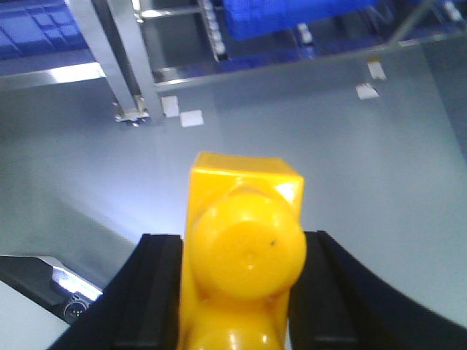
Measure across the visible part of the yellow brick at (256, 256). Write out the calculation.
True size ≈ 3.3 cm
Edge pixels: (183, 250), (304, 260)
Apparent size = √((304 − 183)² + (260 − 250)²) = 121 px
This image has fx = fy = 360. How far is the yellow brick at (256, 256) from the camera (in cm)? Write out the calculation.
Distance = focal length × true size ÷ apparent size = 360 × 3.3 ÷ 121 = 9.8 cm
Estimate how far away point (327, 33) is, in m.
1.092
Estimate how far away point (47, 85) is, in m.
1.152
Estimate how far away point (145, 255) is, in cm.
10.0
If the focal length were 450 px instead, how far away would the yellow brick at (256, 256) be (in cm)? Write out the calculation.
Distance = focal length × true size ÷ apparent size = 450 × 3.3 ÷ 121 = 12.3 cm
